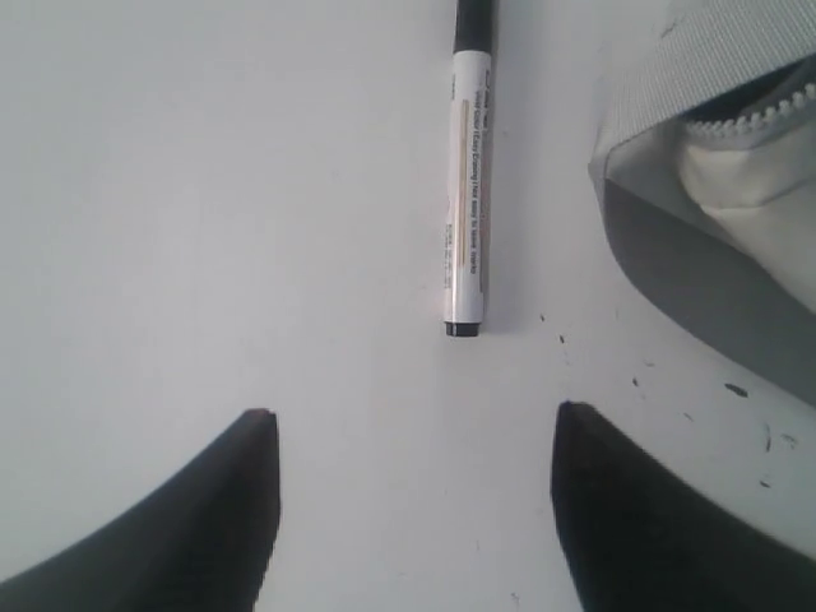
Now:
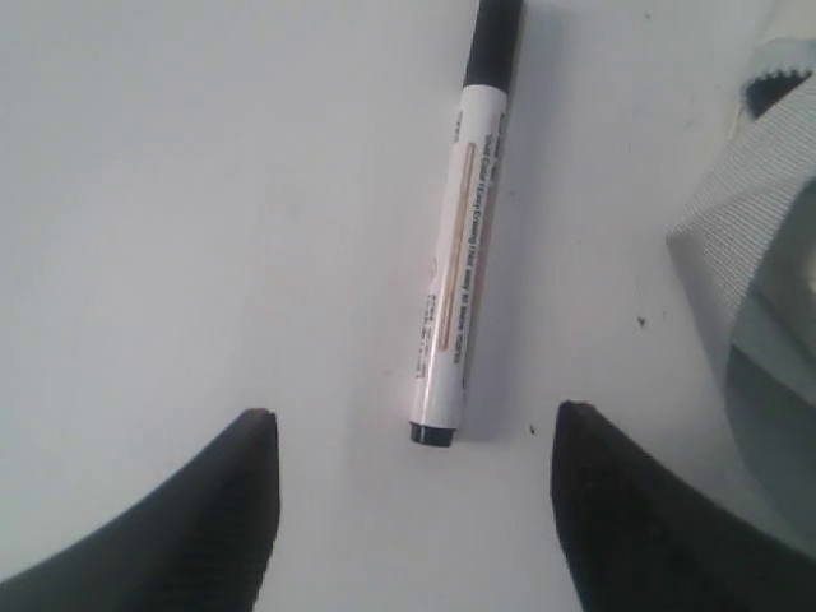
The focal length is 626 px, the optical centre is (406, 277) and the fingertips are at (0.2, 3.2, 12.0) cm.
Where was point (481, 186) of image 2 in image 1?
[476, 133]
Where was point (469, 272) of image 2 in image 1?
[475, 202]
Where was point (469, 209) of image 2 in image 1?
[469, 153]
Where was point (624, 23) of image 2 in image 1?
out of view
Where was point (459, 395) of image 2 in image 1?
[480, 297]
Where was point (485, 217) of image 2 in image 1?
[483, 157]
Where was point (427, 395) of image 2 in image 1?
[455, 300]
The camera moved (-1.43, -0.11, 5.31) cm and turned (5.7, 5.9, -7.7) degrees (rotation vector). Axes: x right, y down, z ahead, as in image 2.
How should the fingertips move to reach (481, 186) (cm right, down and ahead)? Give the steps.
Match in image 1: (476, 133)
Lens distortion: small
Without the rotation = (476, 133) rotated by (-5.7, -5.9, 7.7) degrees = (425, 204)
Parallax in x = 425 - 481 = -56 px
Pixels from centre = 425 - 406 = 19 px
Depth = (focal length * move right - pixels from centre * move ahead) / parallax = (626 * (-1.43) - 19 * 5.31) / (-56) = (-895.18 - 100.89) / (-56) = -996.07 / (-56) = 17.8 cm
Right of the camera = (x - centre x) * depth / focal length = (481 - 406) * 17.8 / 626 = 2.1 cm
Down from the camera = (y - centre y) * depth / focal length = (186 - 277) * 17.8 / 626 = -2.6 cm
From the fingertips = (right, down, depth) - fingertips = (2.1, -2.6, 17.8) - (0.2, 3.2, 12.0) = (1.9, -5.8, 5.8) cm
Between the fingers? no
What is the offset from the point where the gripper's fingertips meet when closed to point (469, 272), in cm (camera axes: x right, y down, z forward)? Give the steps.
Match in image 1: (475, 202)
Lens distortion: small
Without the rotation = (475, 202) rotated by (-5.7, -5.9, 7.7) degrees = (415, 270)
Parallax in x = 415 - 469 = -54 px
Pixels from centre = 415 - 406 = 9 px
Depth = (focal length * move right - pixels from centre * move ahead) / parallax = (626 * (-1.43) - 9 * 5.31) / (-54) = (-895.18 - 47.79) / (-54) = -942.97 / (-54) = 17.5 cm
Right of the camera = (x - centre x) * depth / focal length = (469 - 406) * 17.5 / 626 = 1.8 cm
Down from the camera = (y - centre y) * depth / focal length = (272 - 277) * 17.5 / 626 = -0.1 cm
From the fingertips = (right, down, depth) - fingertips = (1.8, -0.1, 17.5) - (0.2, 3.2, 12.0) = (1.6, -3.3, 5.5) cm
Between the fingers? no
